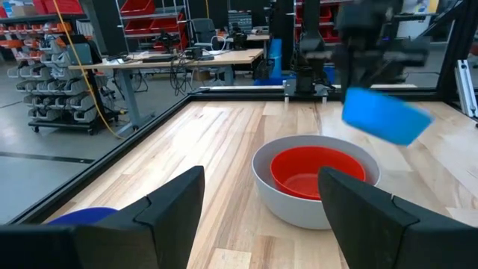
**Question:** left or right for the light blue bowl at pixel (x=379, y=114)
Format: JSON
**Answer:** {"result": "right"}

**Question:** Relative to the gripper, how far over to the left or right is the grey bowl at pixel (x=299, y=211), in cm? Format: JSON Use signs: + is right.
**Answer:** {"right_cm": 5.4}

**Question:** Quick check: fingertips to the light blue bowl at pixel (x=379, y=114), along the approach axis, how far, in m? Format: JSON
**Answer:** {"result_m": 0.184}

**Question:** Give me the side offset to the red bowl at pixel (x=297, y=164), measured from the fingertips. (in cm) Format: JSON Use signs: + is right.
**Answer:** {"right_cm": 7.7}

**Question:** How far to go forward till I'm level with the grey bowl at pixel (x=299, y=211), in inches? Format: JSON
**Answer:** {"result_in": 5.0}

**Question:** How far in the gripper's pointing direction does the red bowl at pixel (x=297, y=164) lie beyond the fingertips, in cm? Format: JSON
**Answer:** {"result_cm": 24.3}

